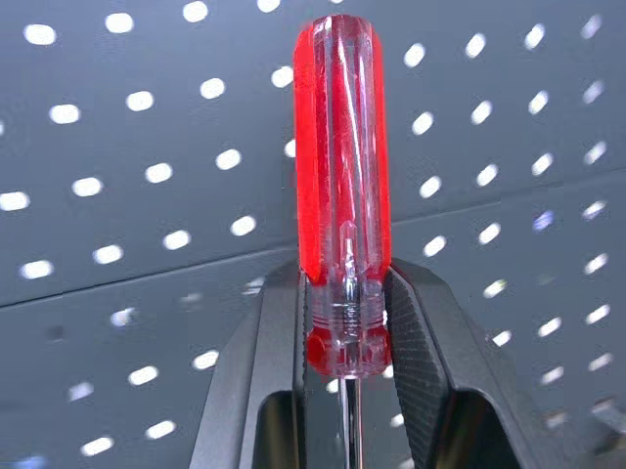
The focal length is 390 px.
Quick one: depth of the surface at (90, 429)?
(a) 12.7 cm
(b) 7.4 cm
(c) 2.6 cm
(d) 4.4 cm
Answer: (a)
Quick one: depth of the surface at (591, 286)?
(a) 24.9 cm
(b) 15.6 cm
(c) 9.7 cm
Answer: (b)
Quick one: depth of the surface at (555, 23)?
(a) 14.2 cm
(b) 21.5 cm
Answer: (a)
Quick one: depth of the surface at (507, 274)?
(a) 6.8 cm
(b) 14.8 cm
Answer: (b)
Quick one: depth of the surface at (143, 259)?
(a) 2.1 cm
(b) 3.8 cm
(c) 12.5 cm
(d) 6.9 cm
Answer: (c)
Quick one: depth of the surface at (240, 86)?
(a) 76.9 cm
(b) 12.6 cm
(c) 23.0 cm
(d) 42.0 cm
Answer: (b)
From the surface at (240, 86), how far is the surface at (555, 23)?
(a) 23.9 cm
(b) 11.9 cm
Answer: (b)
